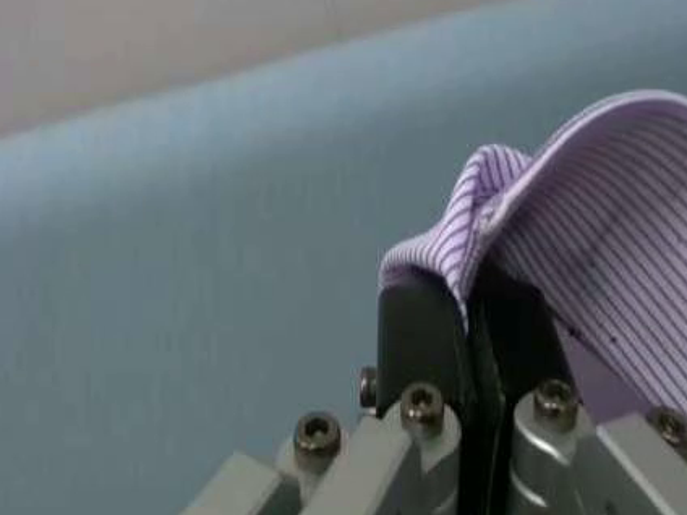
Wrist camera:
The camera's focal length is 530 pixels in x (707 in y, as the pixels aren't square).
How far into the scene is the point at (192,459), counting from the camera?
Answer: 56.0 centimetres.
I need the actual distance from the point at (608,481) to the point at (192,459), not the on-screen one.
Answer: 54.0 centimetres.
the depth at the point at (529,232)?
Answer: 12.7 centimetres.
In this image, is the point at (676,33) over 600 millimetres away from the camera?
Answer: Nope.
